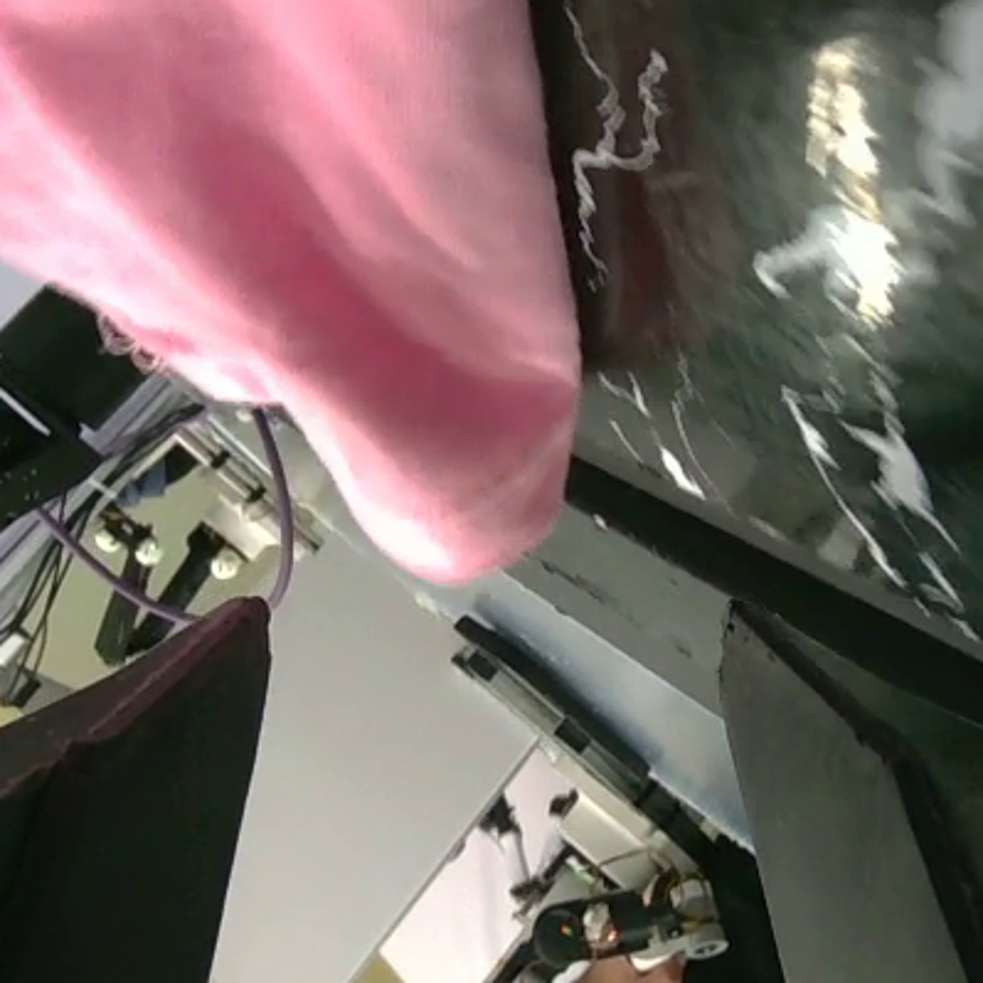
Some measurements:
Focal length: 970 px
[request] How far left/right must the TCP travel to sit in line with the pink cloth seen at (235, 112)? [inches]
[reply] left: 1.0 inches
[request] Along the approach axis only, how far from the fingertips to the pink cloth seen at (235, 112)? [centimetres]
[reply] around 1.6 centimetres
